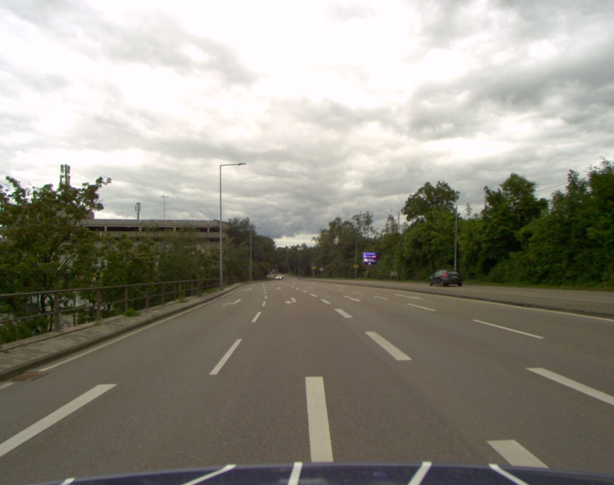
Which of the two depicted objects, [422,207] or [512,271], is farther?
[422,207]

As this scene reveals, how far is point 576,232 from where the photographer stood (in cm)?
2509

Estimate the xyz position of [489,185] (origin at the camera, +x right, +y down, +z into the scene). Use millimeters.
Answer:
(16467, -4972, 35390)

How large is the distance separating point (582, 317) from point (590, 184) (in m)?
17.5

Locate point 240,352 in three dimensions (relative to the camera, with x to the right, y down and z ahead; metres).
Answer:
(-1.41, 2.33, 7.82)

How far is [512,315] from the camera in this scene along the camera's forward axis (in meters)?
12.6

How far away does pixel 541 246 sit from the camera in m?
27.3

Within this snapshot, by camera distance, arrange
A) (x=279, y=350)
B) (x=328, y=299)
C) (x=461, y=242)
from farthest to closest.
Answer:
(x=461, y=242) > (x=328, y=299) > (x=279, y=350)

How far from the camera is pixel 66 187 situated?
14663 mm

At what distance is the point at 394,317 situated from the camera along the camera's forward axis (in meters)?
12.6

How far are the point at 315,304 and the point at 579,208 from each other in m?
18.8

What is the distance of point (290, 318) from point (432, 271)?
36.3 meters

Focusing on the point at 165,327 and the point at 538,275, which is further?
the point at 538,275

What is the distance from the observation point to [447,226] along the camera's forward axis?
41215mm

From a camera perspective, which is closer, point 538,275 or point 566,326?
point 566,326

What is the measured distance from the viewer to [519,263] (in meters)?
30.2

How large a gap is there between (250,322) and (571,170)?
2533cm

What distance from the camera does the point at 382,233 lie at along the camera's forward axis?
72500 mm

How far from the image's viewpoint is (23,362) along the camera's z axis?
22.5 feet

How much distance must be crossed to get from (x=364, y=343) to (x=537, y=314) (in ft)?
24.2

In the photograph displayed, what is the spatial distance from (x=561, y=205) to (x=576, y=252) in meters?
3.18

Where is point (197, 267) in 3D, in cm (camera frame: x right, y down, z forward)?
(-881, 206, 3012)

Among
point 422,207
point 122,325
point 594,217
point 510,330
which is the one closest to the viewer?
point 510,330
